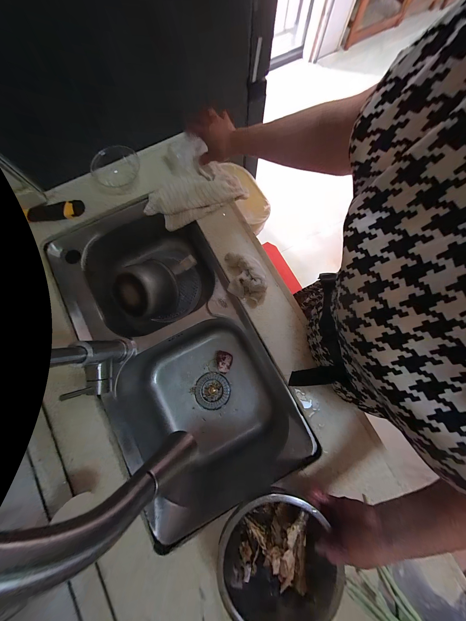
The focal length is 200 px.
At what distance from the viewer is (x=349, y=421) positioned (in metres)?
0.420

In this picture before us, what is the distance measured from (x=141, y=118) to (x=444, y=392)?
0.809 m

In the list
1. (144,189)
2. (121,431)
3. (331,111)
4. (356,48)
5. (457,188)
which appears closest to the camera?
(457,188)

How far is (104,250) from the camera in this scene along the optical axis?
606 millimetres

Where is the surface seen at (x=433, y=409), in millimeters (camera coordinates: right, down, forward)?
(154, 76, 155)

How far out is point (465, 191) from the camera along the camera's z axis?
124mm

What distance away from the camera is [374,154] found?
178mm

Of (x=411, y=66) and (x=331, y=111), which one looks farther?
(x=331, y=111)

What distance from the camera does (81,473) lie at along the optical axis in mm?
392

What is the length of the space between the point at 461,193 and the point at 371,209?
0.052 meters

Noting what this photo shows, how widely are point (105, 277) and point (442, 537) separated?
0.847 metres

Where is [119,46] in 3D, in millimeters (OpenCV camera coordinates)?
(-225, -522, 399)

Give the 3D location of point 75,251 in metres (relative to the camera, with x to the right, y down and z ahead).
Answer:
(-0.411, -0.154, 0.526)

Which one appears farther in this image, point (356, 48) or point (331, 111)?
point (356, 48)

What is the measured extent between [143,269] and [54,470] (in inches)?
17.32

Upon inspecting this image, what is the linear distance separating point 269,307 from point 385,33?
262.8 cm

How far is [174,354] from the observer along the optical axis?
61.1 cm

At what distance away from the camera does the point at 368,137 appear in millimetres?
174

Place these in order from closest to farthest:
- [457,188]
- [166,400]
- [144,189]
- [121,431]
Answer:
[457,188] → [121,431] → [144,189] → [166,400]

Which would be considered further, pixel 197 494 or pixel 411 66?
pixel 197 494

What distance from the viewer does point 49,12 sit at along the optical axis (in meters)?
0.340

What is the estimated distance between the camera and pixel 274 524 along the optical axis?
0.369 metres

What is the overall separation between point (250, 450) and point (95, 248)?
0.727 metres
